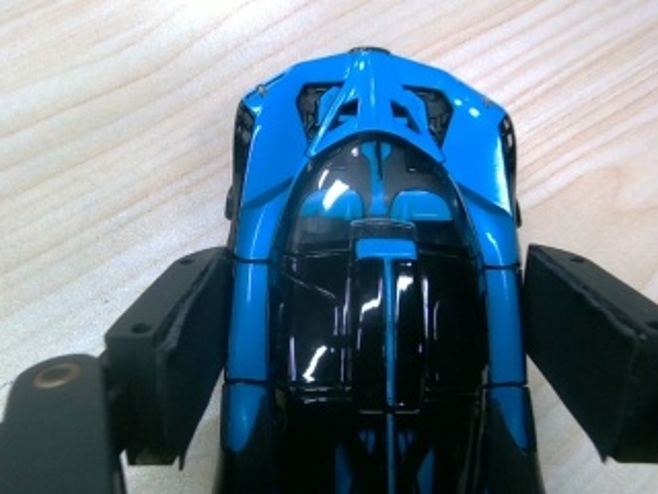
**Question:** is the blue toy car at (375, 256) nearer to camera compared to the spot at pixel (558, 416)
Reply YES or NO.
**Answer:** YES

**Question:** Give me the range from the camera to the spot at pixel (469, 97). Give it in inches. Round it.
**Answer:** 4 in

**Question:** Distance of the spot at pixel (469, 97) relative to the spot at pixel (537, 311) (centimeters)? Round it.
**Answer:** 5 cm

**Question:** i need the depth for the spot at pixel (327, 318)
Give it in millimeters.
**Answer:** 80 mm

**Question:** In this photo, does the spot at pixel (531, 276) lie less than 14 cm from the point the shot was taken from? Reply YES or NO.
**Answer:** YES

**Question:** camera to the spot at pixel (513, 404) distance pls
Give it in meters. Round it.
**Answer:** 0.08 m

